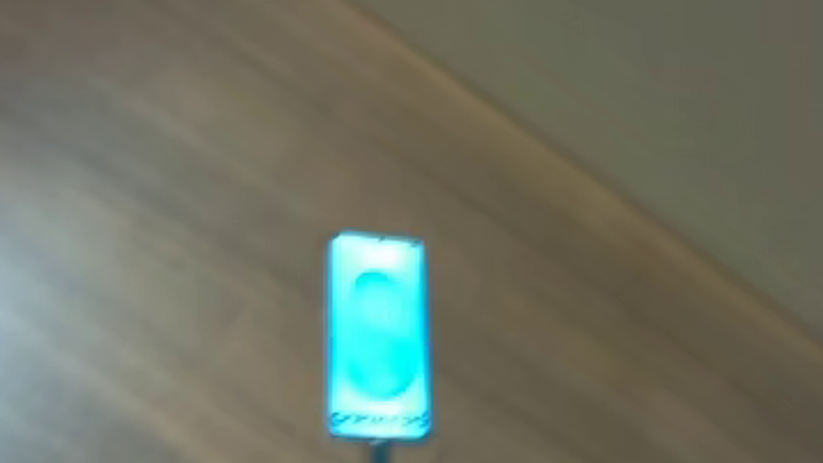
Grasp planning: width of the phone @ (377, 324) (cm)?
=> about 7.3cm
Please estimate the real-world length of the phone @ (377, 324), taking its longest visible dimension. Use cm.
=> about 14.7cm
The phone @ (377, 324) — depth (cm)?
=> about 52.5cm
